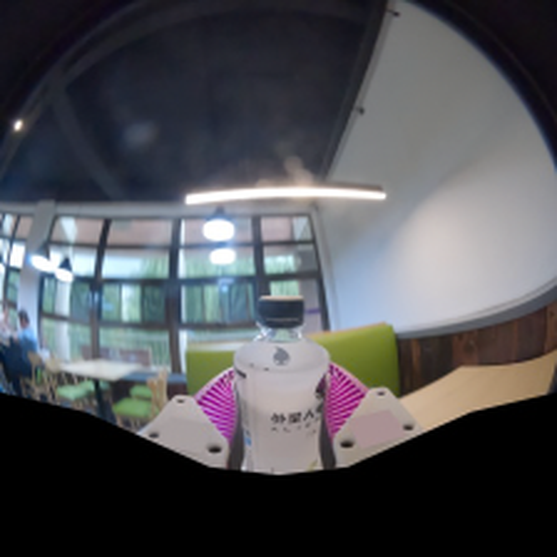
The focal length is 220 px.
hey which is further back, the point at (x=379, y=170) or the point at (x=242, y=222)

point at (x=242, y=222)

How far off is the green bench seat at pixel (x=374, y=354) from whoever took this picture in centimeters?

130

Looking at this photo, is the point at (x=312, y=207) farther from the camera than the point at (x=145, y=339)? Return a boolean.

true

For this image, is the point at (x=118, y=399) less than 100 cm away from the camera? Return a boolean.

false

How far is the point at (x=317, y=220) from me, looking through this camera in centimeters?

367

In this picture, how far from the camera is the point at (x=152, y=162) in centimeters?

220

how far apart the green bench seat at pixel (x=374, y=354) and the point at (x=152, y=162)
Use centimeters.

320

